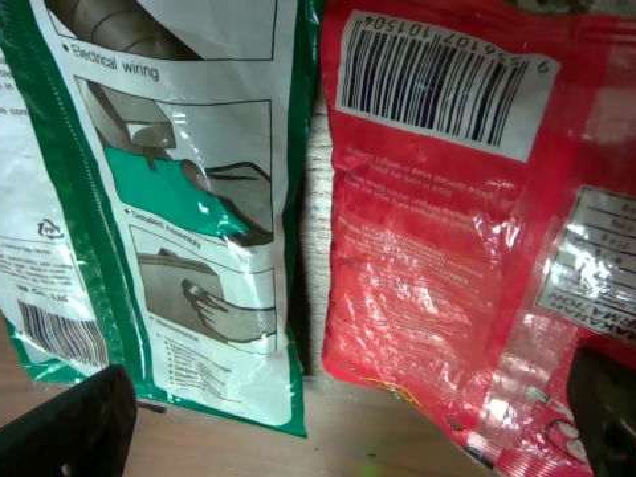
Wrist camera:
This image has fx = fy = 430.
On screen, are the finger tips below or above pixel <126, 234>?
below
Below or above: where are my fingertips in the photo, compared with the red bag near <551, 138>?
below
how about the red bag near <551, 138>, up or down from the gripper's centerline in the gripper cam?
up
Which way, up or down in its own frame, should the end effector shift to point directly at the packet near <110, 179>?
up
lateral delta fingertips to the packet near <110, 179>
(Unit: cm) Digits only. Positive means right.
-6.2
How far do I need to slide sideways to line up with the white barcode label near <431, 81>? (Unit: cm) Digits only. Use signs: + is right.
1.8
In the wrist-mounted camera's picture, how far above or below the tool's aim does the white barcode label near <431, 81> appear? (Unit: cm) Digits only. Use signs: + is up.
6.4
